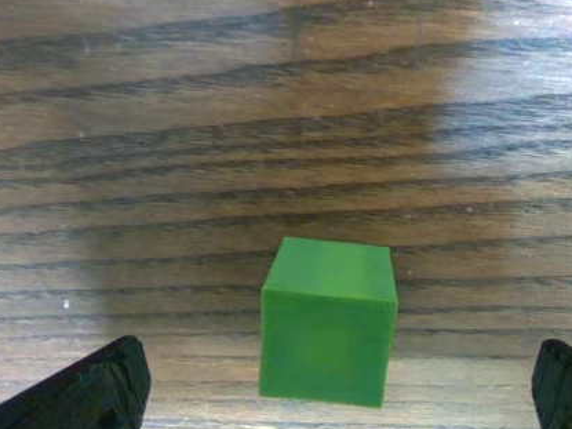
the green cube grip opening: 26 mm.
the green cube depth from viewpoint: 86 mm.
